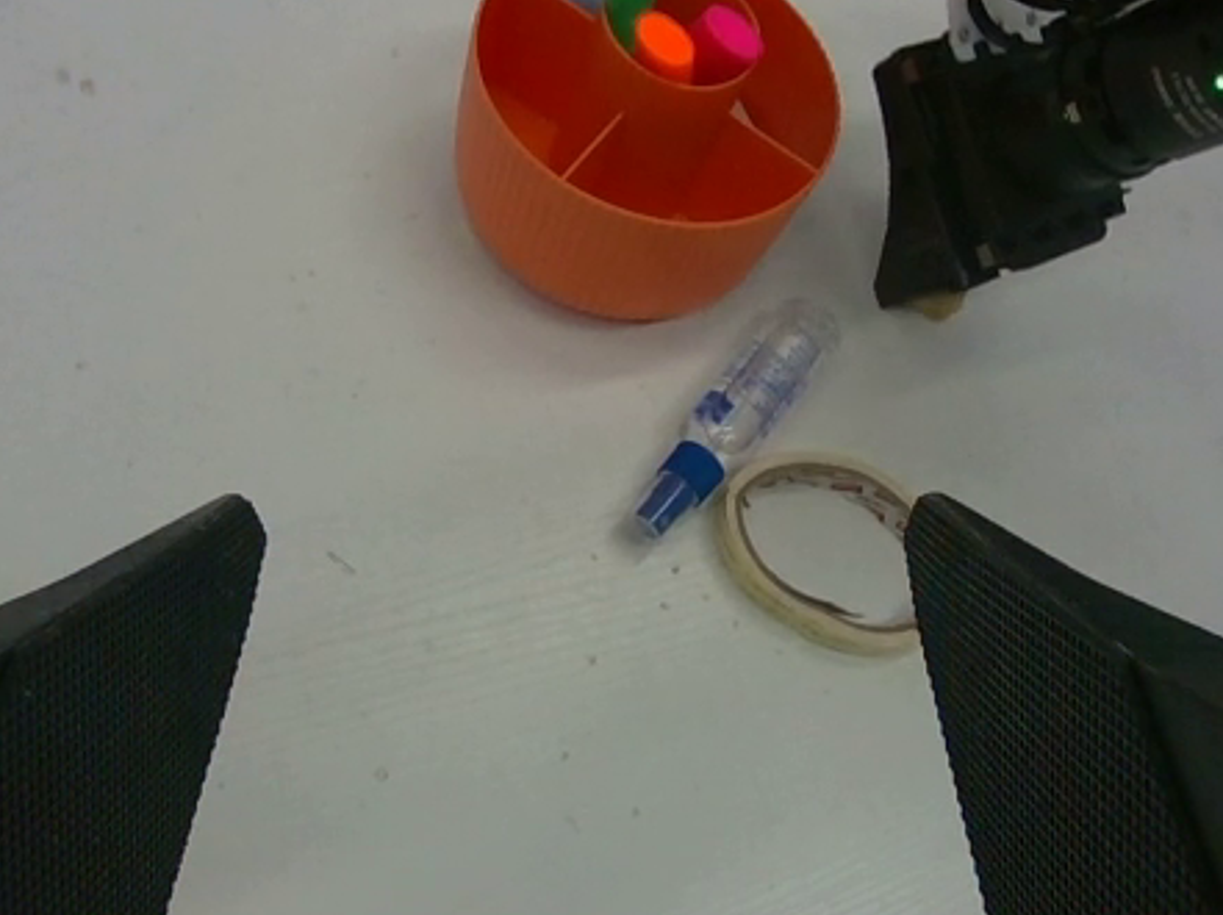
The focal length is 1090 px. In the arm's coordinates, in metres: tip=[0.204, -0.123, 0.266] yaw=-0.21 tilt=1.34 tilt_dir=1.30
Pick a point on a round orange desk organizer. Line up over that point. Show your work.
Round orange desk organizer: at (603, 220)
Where the gripper would land: (418, 804)
Gap right in the image ≈ 0.042 m
Gap up in the image ≈ 0.189 m
Image right, in the arm's axes = (cos(yaw), sin(yaw)) = (cos(-0.21), sin(-0.21)) = (0.978, -0.208)
Image up, in the arm's axes = (-sin(yaw), cos(yaw)) = (0.208, 0.978)
Move = gap right × image right + gap up × image up = 0.042 × (0.978, -0.208) + 0.189 × (0.208, 0.978) = (0.080, 0.176) m
New position = tip + move = (0.204, -0.123) + (0.080, 0.176) = (0.284, 0.053) m
Length of the move = √(0.080² + 0.176²) = 0.193 m
Lined up to begin with (within 0.02 m)? 0.193 ≥ 0.02, so no
